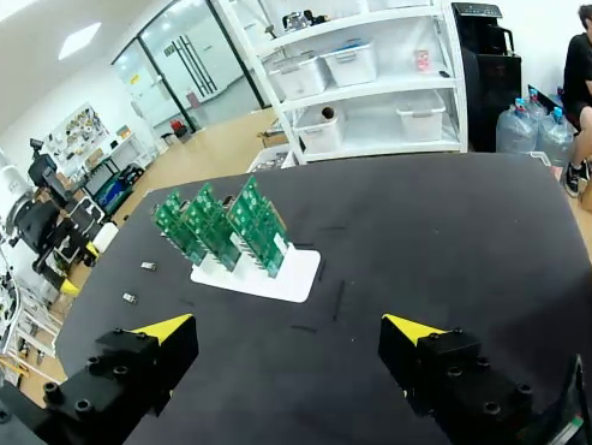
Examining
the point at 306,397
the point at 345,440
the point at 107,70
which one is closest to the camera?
the point at 345,440

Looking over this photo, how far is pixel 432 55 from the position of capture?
1.244m

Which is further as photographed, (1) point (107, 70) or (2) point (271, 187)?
(1) point (107, 70)

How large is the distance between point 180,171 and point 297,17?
2386mm

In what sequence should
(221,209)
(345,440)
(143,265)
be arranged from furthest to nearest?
1. (143,265)
2. (221,209)
3. (345,440)

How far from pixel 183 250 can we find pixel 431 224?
0.367 metres

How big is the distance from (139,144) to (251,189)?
4.700 meters

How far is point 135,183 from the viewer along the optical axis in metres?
3.521

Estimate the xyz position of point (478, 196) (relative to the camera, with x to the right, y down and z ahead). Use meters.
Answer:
(0.277, -0.041, 0.312)

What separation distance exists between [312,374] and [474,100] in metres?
1.604

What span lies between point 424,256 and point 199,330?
0.331 meters

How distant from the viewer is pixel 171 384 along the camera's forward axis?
0.235 ft

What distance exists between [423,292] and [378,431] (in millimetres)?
162

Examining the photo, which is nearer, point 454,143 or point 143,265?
point 143,265

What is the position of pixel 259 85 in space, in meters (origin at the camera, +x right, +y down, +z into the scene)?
(-0.514, -1.960, 3.240)

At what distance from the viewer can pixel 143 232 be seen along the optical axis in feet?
2.071

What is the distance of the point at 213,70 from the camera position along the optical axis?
10.292ft

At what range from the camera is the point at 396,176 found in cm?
40.8

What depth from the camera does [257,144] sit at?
2.531m

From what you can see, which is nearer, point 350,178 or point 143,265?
point 350,178

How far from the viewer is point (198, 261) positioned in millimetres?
389

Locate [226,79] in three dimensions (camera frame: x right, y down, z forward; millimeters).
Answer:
(-1032, -2126, 3250)

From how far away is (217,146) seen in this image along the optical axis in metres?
2.974
